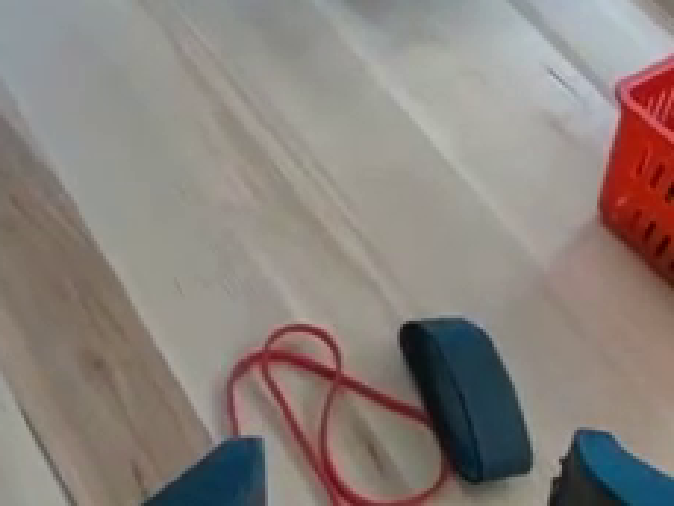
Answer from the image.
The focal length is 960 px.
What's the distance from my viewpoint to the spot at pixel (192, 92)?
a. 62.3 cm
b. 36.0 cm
b
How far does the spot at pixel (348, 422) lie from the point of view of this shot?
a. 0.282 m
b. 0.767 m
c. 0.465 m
a
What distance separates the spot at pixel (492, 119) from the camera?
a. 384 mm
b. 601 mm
a
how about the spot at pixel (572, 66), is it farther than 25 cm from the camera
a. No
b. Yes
b
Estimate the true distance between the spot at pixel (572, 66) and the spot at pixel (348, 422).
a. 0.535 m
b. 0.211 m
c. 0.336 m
b
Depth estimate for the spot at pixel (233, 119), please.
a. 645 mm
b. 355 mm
b
